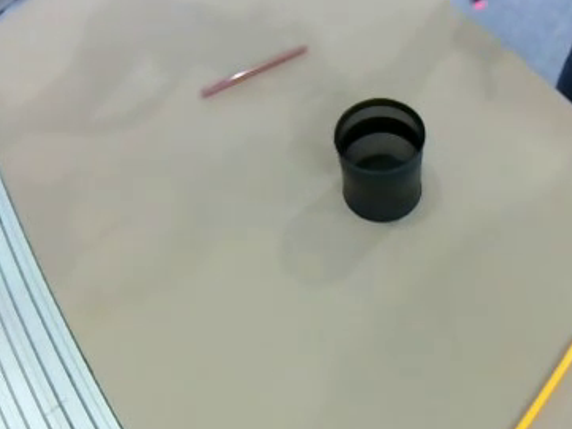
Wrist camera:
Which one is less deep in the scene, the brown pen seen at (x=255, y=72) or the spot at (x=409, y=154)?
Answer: The spot at (x=409, y=154)
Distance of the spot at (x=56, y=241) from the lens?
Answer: Roughly 64.2 centimetres
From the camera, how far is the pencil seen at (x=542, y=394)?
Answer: Roughly 46.9 centimetres
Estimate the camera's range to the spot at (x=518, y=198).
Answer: Roughly 56.7 centimetres
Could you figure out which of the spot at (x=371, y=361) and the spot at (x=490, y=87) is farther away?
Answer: The spot at (x=490, y=87)
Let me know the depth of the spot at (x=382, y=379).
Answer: Roughly 50.9 centimetres
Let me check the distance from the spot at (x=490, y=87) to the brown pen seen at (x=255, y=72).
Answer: Roughly 28.1 centimetres
